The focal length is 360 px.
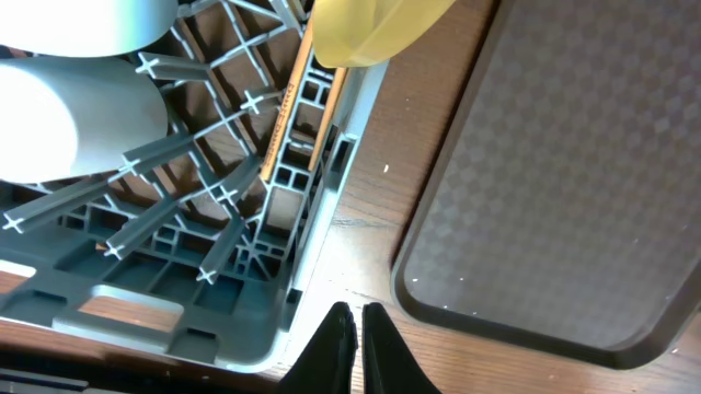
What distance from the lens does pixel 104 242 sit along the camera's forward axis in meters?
0.278

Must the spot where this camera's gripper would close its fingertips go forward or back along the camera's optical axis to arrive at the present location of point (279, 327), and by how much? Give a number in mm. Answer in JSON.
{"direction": "forward", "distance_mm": 125}

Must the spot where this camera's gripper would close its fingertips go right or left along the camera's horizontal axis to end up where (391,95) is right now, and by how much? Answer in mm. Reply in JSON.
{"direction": "right", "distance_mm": 31}

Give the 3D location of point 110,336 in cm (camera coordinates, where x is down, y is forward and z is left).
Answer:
(8.3, 20.9, 14.5)

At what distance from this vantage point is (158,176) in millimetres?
282

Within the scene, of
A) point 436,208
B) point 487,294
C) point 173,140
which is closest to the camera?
point 173,140

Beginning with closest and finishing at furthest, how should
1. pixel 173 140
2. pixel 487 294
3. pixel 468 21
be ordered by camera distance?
pixel 173 140 < pixel 468 21 < pixel 487 294

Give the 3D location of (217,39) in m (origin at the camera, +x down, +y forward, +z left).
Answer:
(-0.114, 0.255, 0.098)

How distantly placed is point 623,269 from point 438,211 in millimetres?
196

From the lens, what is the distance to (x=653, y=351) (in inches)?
13.99

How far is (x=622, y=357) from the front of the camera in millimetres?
360

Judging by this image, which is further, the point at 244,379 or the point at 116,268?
the point at 244,379

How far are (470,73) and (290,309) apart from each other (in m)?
0.218

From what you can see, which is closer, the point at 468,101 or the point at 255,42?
the point at 255,42

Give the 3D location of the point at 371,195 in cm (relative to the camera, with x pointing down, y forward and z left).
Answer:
(-0.2, 30.0, -1.6)

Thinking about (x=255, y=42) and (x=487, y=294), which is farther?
(x=487, y=294)

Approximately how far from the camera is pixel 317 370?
0.201ft

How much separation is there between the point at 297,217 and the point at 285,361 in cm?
15.7

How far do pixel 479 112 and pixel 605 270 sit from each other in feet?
0.668

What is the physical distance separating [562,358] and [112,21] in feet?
1.513

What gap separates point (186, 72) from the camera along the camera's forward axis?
0.212 m

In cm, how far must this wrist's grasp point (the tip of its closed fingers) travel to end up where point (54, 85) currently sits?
17.8

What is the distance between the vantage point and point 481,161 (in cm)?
29.6

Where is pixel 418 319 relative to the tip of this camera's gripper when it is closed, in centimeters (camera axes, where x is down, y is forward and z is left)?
(7.8, 23.1, -6.1)

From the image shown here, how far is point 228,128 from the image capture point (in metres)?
0.262

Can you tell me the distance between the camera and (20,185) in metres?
0.275

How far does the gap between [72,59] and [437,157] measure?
0.246 meters
